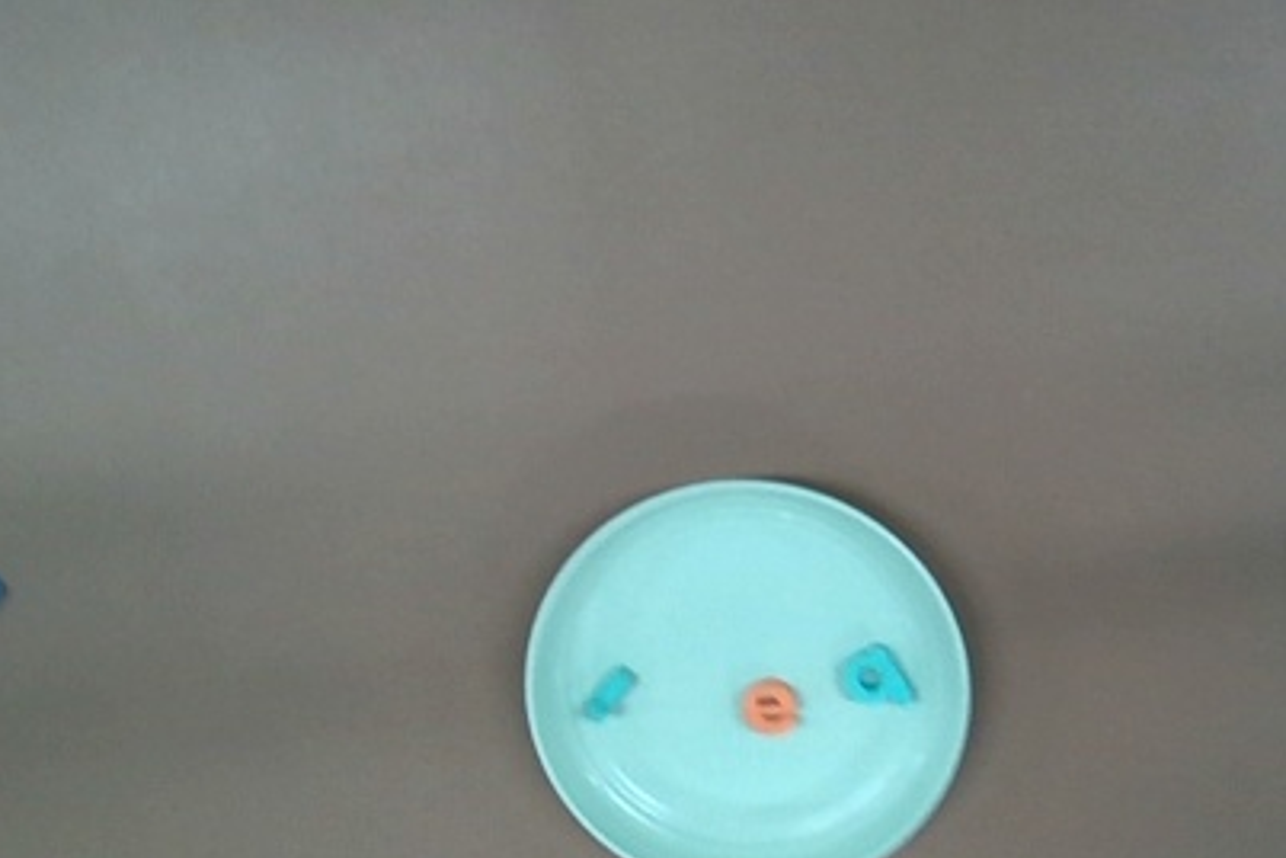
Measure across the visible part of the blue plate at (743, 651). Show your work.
Real span ≈ 19.9 cm
Opposite edges: (526, 689), (967, 689)
Apparent span = 967 − 526 = 441 px
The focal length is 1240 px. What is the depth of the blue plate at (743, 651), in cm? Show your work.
Depth = focal length × real span ÷ apparent span = 1240 × 19.9 ÷ 441 = 56.0 cm
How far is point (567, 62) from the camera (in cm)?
51.6
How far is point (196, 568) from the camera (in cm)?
58.1
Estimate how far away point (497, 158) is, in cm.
52.7
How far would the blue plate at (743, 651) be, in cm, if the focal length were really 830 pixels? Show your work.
Depth = focal length × real span ÷ apparent span = 830 × 19.9 ÷ 441 = 37.5 cm
